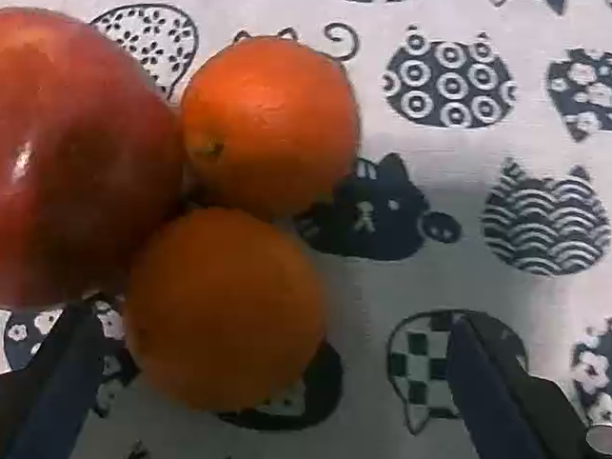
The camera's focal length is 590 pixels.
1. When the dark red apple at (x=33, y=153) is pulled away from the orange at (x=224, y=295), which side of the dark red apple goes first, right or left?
Left.
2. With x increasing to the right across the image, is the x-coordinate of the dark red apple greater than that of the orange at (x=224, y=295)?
No.
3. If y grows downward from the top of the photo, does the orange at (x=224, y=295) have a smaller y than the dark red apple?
No.
